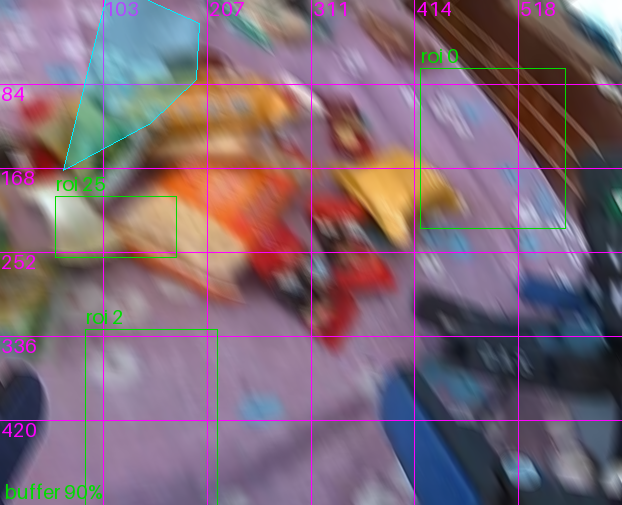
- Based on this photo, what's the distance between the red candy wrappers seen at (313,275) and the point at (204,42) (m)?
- 0.25 meters
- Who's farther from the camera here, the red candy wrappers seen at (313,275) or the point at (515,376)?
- The red candy wrappers seen at (313,275)
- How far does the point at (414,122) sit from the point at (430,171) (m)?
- 0.12 meters
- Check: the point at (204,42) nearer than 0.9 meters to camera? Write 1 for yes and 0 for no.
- 1
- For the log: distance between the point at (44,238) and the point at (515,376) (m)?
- 0.22 meters
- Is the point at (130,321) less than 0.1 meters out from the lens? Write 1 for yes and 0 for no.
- 0
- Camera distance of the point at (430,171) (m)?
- 0.33 meters
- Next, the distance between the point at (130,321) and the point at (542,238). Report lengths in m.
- 0.35 meters
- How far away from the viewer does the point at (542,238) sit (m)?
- 0.39 meters
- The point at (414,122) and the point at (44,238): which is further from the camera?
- The point at (414,122)
